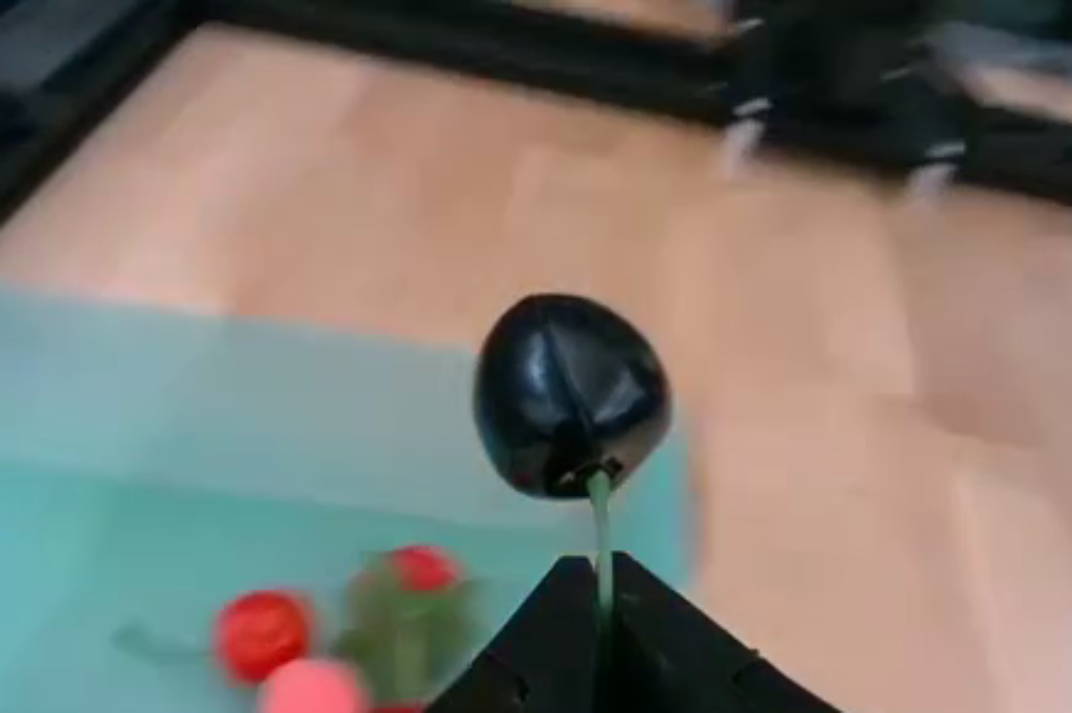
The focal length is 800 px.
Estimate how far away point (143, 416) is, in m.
0.245
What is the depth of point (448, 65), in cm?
45.1
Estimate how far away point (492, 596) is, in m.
0.247
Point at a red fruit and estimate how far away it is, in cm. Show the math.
Position in the image: (261, 623)
Opposite edges: (218, 659), (304, 605)
Size in the image = √((304 - 218)² + (659 - 605)²) = 102 px
Actual size ≈ 2.5 cm
Depth = focal length · actual size / size in the image = 800 · 2.5 / 102 = 19.6 cm
